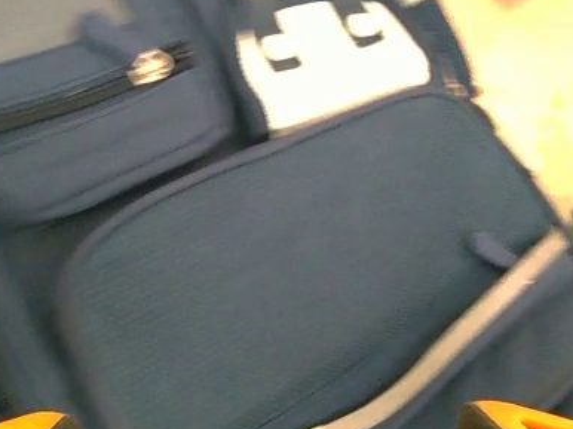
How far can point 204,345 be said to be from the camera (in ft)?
0.654

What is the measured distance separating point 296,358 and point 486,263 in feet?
0.390

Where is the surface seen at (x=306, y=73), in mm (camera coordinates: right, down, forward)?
(9, -66, 275)

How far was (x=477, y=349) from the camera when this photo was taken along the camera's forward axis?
0.252m

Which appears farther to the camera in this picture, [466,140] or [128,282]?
[466,140]

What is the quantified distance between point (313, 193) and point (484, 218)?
97 millimetres

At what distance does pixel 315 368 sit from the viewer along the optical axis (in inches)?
8.52

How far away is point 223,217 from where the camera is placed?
0.224 m

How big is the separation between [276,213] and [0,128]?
0.108m

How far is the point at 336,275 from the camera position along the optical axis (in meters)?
0.235

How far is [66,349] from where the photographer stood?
0.181 metres

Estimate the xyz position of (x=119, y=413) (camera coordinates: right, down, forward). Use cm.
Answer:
(-5.2, 6.2, 17.7)

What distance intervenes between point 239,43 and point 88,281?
0.128m

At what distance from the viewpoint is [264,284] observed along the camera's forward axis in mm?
219

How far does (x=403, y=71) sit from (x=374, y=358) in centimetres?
15.5

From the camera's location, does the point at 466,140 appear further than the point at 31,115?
Yes

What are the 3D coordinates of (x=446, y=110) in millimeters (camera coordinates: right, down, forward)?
(84, -55, 309)

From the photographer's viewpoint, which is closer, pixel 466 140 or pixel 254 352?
pixel 254 352

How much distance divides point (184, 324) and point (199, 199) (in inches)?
1.96

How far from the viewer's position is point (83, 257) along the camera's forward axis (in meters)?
0.194

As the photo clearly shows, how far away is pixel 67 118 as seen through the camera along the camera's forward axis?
21.3 centimetres
